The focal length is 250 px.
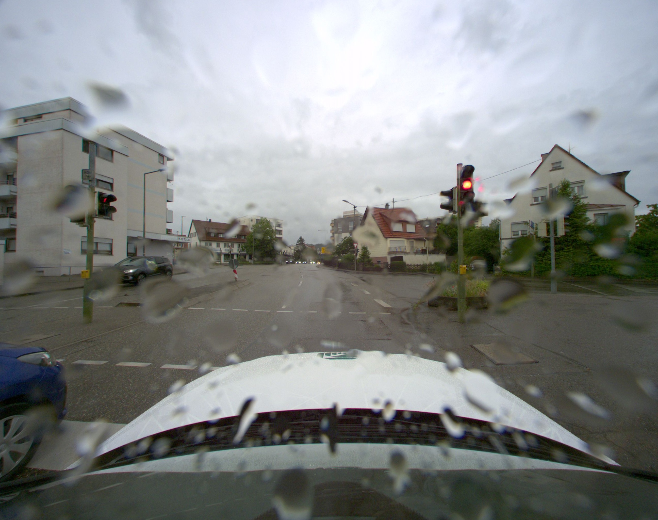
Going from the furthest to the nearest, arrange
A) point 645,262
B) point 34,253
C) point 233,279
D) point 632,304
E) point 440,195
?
1. point 34,253
2. point 645,262
3. point 233,279
4. point 632,304
5. point 440,195

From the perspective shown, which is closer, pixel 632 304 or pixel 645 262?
pixel 632 304

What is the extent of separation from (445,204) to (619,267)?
65.2 ft

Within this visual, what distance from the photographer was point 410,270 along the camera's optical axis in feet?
90.3

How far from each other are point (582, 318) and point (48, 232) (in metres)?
32.6

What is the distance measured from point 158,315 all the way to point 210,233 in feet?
240

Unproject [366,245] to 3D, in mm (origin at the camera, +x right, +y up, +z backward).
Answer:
(4922, 1966, -36928)

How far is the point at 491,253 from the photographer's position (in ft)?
92.1

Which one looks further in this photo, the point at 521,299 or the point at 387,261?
the point at 387,261

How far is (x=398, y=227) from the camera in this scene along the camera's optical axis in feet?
112

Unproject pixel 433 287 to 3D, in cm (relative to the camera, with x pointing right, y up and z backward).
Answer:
(316, -88, -774)

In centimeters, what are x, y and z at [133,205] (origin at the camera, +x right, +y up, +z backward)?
(-2225, 589, -2744)

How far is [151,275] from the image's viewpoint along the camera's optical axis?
14703 millimetres

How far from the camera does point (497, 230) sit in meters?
28.0

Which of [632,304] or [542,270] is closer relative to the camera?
[632,304]

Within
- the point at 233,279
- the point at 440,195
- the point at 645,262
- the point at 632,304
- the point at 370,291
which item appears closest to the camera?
the point at 440,195

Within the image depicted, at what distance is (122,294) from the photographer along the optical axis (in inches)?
411

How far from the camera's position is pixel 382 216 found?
116 ft

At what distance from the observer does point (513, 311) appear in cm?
622

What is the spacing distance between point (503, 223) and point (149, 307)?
27462 mm

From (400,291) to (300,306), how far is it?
211 inches

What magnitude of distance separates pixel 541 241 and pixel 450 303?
62.2 feet

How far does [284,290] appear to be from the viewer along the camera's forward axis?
11732 millimetres
